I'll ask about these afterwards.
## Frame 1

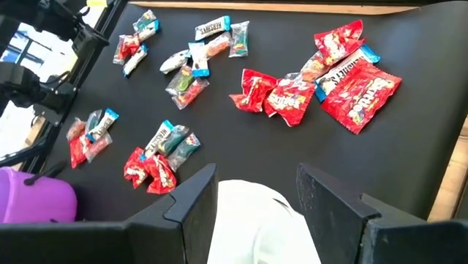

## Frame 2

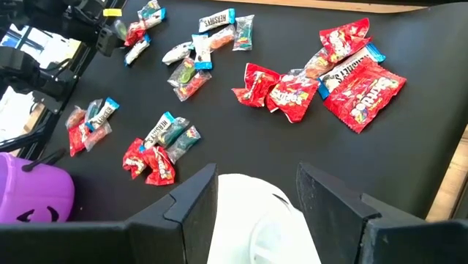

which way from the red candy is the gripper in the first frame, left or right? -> left
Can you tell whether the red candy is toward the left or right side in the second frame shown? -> right
